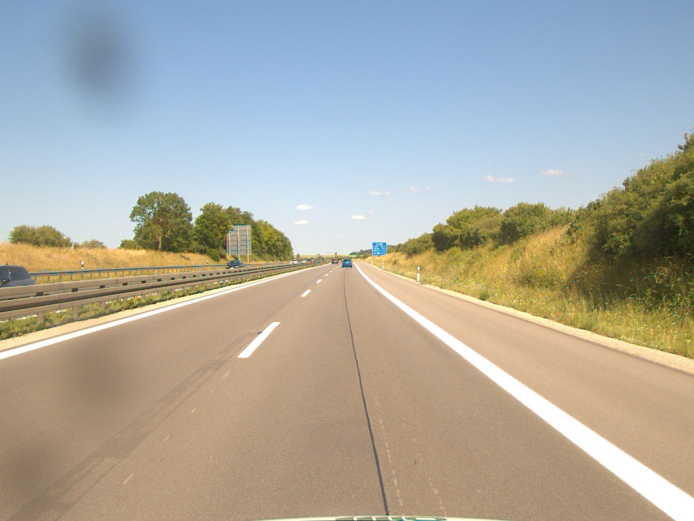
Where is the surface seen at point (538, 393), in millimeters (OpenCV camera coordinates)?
(2243, 1486, 8193)

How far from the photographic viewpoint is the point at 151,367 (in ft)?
32.3

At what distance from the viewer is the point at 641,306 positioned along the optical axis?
18.3 meters

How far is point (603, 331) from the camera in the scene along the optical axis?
52.4 feet

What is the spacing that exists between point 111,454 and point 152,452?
0.31m

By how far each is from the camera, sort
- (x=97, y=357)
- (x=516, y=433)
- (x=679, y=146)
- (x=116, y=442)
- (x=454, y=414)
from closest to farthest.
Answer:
1. (x=116, y=442)
2. (x=516, y=433)
3. (x=454, y=414)
4. (x=97, y=357)
5. (x=679, y=146)

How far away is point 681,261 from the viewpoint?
18.3 meters

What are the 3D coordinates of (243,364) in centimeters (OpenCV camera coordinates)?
(-150, 144, 1020)

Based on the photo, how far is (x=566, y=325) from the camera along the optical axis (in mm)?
17787

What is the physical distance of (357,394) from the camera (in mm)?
8059

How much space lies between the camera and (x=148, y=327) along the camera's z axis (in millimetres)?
15561

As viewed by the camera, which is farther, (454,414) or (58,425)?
(454,414)

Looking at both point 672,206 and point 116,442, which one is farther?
point 672,206

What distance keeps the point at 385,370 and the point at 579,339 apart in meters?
5.84

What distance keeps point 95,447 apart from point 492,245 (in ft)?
159

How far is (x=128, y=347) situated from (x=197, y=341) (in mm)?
1342

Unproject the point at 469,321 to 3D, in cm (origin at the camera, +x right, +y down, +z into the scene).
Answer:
(313, 148, 1786)

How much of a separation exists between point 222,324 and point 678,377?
10.1 meters

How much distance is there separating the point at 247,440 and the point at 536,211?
42391 millimetres

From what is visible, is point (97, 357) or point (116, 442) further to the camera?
point (97, 357)

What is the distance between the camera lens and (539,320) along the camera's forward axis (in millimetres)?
18836

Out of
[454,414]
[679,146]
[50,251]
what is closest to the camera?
[454,414]

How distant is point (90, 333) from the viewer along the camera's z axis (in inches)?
557
